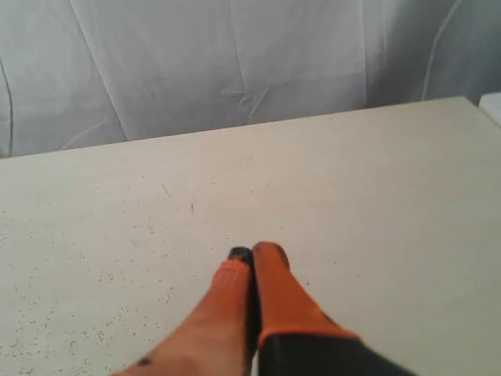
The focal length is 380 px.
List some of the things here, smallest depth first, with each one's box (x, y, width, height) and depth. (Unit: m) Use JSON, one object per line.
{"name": "white object", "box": [0, 99, 501, 277], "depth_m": 0.446}
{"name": "white object", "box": [479, 93, 22, 33], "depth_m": 0.581}
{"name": "gray fabric curtain", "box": [0, 0, 501, 157], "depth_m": 0.682}

